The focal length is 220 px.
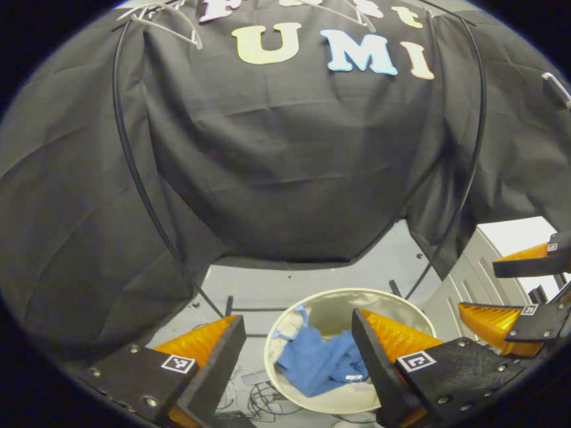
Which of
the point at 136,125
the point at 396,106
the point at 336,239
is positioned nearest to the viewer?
the point at 136,125

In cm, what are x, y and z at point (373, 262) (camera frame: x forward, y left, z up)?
(123.3, -55.5, -35.2)

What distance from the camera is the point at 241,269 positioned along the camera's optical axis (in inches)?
43.88

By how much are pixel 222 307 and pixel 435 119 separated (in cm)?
164.0

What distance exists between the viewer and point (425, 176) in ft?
3.58

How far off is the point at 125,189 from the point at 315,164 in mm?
800

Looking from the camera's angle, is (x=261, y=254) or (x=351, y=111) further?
(x=261, y=254)

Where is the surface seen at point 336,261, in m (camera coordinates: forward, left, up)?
(1.242, -0.309, -0.333)

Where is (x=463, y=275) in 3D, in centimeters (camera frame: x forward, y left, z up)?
(54.8, -65.2, -26.2)

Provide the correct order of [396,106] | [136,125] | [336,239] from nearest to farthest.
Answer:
[136,125] < [396,106] < [336,239]

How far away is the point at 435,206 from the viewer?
44.40 inches

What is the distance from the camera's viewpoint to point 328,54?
2.304 ft

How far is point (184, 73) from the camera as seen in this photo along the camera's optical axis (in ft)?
2.17

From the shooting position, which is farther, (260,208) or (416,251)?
(416,251)

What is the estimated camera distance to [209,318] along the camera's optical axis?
2.684 ft

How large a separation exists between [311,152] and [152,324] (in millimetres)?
1132

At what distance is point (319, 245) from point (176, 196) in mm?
791

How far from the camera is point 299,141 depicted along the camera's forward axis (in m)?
0.85

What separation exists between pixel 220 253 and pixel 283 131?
2.456 ft

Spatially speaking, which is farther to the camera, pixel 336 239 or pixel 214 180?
pixel 336 239

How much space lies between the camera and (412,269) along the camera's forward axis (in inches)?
45.44

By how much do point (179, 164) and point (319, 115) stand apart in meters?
0.65

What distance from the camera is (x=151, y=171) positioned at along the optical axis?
0.75 m
